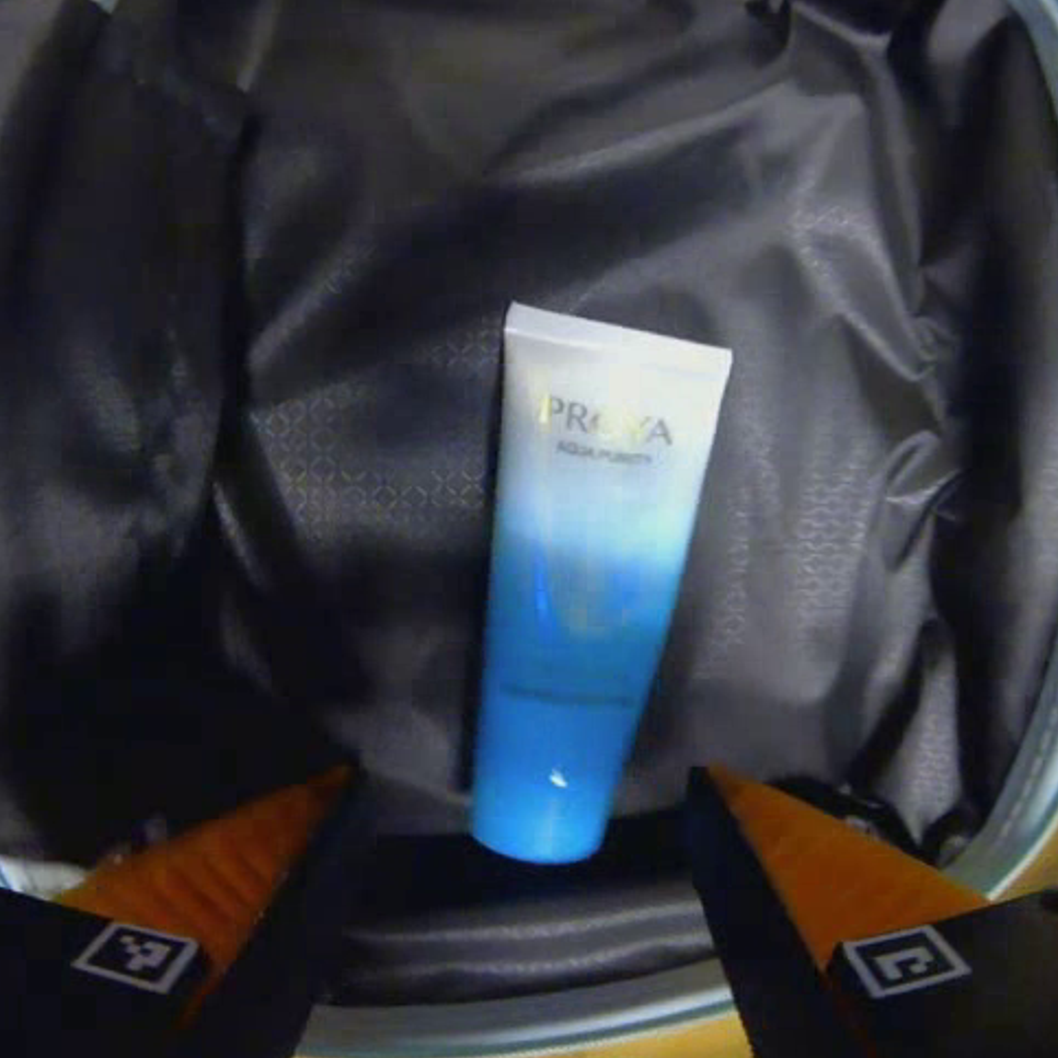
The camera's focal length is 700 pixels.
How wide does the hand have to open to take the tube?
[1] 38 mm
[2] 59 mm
1
